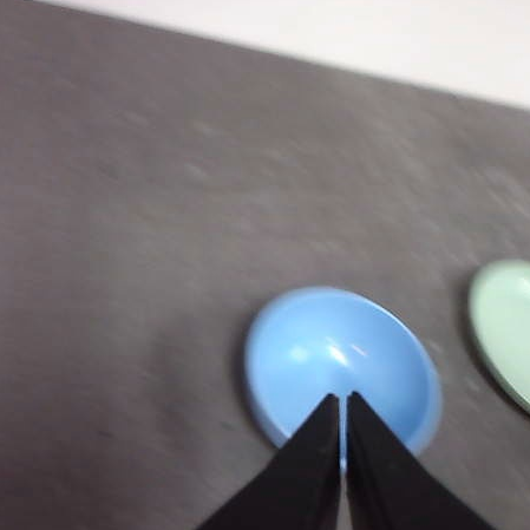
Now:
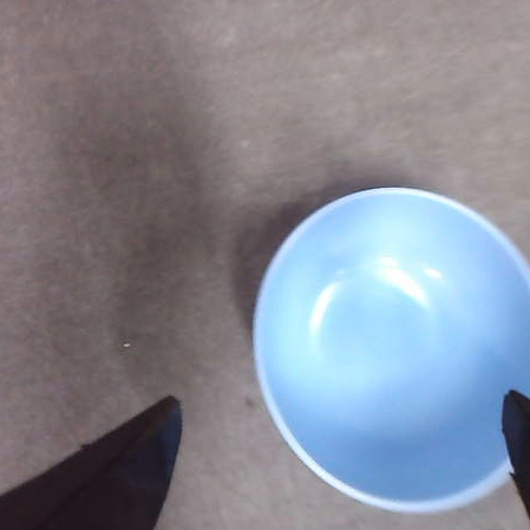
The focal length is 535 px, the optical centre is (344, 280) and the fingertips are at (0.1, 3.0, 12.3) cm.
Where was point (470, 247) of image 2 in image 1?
[386, 335]
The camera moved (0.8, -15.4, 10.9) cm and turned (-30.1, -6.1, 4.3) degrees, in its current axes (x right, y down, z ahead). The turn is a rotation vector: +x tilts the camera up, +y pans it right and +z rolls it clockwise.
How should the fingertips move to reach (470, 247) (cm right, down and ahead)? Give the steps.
Match in image 1: (386, 335)
Lens distortion: small
Without the rotation = (386, 335) rotated by (30.1, 6.1, -4.3) degrees = (445, 31)
Disparity in y = 31 - 247 = -216 px
Pixels from centre = 31 - 280 = -249 px
Depth = (focal length · move down - pixels from centre · move ahead) / disparity = (535 · (-15.4) - (-249) · 10.9) / (-216) = (-8239 - (-2714.1)) / (-216) = -5524.9 / (-216) = 25.6 cm
Right of the camera = (x - centre x) · depth / focal length = (470 - 344) · 25.6 / 535 = 6.0 cm
Down from the camera = (y - centre y) · depth / focal length = (247 - 280) · 25.6 / 535 = -1.6 cm
Offset = (right, down, depth) - fingertips = (6.0, -1.6, 25.6) - (0.1, 3.0, 12.3) = (5.9, -4.6, 13.3) cm
Between the fingers? no
